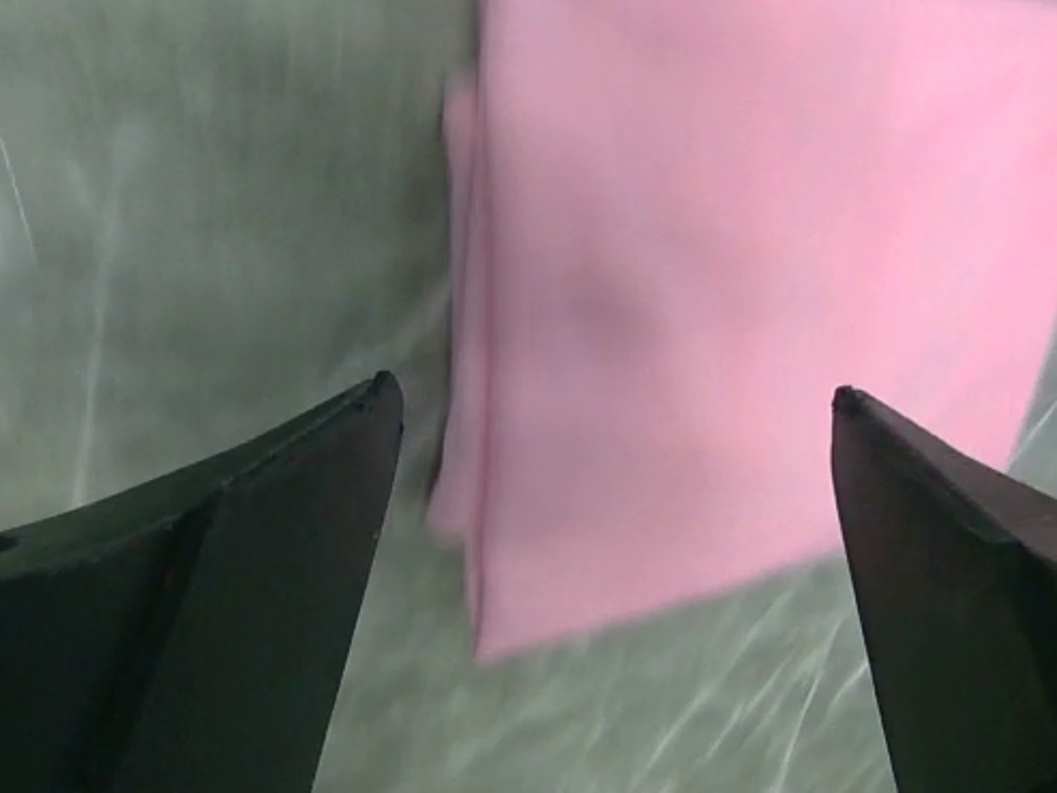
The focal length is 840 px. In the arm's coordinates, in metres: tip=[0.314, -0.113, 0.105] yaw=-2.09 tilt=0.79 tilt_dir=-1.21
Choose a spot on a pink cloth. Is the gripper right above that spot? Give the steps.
Pink cloth: at (770, 168)
Going straight down, the gripper lands at: (438, 281)
Offset right in the image ≈ 0.097 m
Offset up in the image ≈ 0.026 m
Image right, in the arm's axes = (cos(yaw), sin(yaw)) = (cos(-2.09), sin(-2.09)) = (-0.496, -0.868)
Image up, in the arm's axes = (-sin(yaw), cos(yaw)) = (0.868, -0.496)
Move = offset right · image right + offset up · image up = 0.097 · (-0.496, -0.868) + 0.026 · (0.868, -0.496) = (-0.026, -0.097) m
New position = tip + move = (0.314, -0.113) + (-0.026, -0.097) = (0.288, -0.210) m
Distance to move = √((-0.026)² + (-0.097)²) = 0.100 m
Lined up (within 0.02 m)? 0.100 ≥ 0.02, so no
